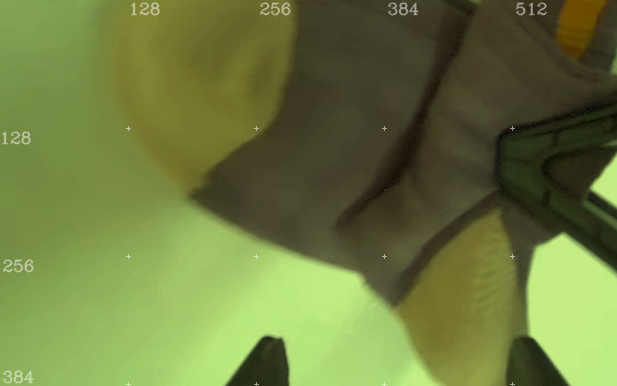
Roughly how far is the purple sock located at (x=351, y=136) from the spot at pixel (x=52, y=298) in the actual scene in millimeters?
Approx. 97 mm
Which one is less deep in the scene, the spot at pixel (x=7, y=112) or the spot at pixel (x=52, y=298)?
The spot at pixel (x=7, y=112)
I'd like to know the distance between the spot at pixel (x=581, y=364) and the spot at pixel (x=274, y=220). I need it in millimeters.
Approx. 161 mm
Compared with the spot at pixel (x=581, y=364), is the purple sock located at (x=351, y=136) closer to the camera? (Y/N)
Y
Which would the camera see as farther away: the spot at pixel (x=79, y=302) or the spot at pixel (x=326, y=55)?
The spot at pixel (x=79, y=302)
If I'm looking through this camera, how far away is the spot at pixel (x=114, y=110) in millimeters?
Approx. 128 mm
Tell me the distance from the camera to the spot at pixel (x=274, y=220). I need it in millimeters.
Approx. 142 mm
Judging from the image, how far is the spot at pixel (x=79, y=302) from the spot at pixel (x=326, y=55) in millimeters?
Approx. 100 mm
